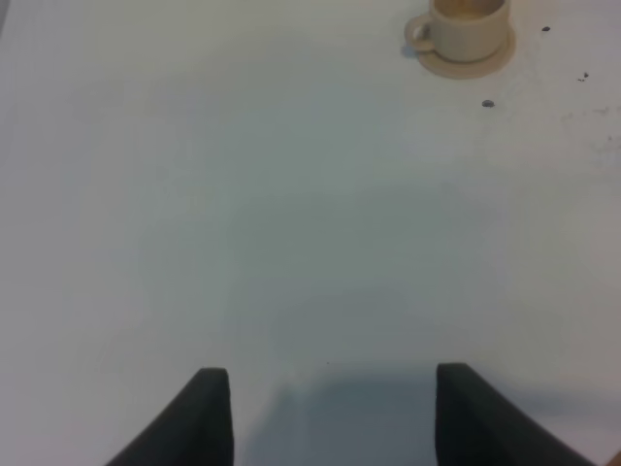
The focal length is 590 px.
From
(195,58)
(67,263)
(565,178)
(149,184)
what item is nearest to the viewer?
(565,178)

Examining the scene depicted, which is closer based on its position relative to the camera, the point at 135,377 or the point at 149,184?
the point at 135,377

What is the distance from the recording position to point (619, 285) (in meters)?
0.30

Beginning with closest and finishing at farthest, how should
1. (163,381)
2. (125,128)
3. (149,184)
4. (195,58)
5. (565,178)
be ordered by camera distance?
(163,381) < (565,178) < (149,184) < (125,128) < (195,58)

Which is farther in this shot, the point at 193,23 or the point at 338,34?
the point at 193,23

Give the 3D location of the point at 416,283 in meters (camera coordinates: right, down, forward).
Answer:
(0.060, 0.030, 0.328)

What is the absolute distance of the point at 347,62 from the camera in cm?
44.5

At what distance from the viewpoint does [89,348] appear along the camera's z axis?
347 millimetres

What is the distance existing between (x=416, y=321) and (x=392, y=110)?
16.1 cm

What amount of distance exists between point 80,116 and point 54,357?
8.22 inches

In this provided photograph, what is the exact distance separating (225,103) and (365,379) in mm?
242

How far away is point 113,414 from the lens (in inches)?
12.62

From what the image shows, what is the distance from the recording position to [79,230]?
40.2 cm

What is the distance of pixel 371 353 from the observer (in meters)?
0.31

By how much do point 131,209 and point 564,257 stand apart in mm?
273

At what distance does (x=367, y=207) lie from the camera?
1.197ft

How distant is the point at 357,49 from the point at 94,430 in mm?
316

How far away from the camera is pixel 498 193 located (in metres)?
0.35

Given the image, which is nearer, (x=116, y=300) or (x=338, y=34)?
(x=116, y=300)

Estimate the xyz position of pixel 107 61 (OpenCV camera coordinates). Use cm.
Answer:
(-17.2, -14.3, 50.7)

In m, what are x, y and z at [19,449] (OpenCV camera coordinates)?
(-0.156, 0.119, 0.320)

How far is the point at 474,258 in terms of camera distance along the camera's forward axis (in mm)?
329

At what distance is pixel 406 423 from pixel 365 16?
0.32 metres
